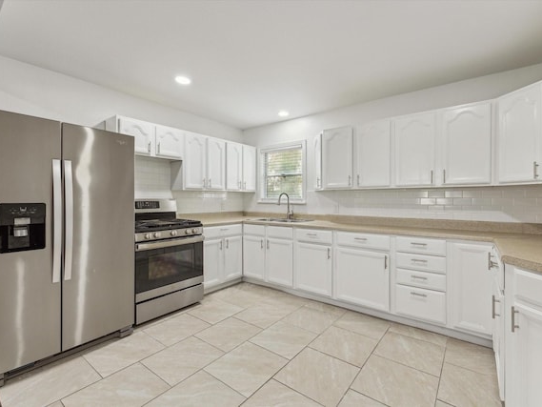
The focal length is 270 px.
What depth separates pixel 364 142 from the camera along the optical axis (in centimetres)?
323

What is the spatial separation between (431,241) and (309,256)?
136 centimetres

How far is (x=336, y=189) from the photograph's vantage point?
347cm

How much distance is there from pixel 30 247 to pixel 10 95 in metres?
1.59

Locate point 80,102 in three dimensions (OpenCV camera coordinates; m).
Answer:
(-2.04, -1.08, 2.98)

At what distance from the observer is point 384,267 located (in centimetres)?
276

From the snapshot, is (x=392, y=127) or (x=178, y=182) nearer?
(x=392, y=127)

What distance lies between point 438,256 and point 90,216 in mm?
3046

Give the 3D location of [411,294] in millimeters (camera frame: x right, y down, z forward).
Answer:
(1370, 876, 2601)

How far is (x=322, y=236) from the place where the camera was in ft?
10.6

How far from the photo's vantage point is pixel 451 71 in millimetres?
2658

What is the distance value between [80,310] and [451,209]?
362 cm

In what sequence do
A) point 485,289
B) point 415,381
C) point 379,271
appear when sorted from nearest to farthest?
point 415,381 → point 485,289 → point 379,271

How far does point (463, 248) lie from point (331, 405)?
1697mm

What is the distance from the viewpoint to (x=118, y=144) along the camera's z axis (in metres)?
2.46

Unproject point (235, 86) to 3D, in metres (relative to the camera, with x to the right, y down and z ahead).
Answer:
(-0.40, -1.34, 3.12)

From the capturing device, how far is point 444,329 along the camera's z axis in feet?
8.18

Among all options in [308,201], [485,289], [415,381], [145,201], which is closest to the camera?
[415,381]

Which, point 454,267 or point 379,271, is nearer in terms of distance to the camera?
point 454,267

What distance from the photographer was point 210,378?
1917 millimetres

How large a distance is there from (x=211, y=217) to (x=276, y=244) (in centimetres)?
124

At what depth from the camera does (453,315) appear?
2.38 meters
